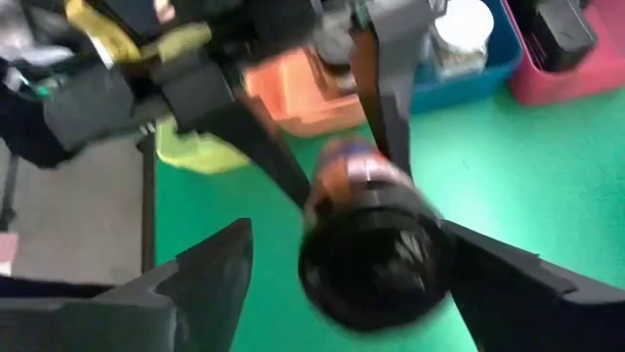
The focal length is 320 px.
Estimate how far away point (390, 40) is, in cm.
11.3
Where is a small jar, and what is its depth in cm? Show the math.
Pixel: (463, 28)
Edges: (434, 40), (487, 40)
Size in the image = 487 - 434 = 53 px
True size: about 4.4 cm
Depth = focal length * true size / size in the image = 320 * 4.4 / 53 = 26.6 cm
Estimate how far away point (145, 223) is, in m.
0.415
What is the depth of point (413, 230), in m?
0.081
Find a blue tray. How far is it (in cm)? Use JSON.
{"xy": [437, 94], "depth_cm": 33.0}
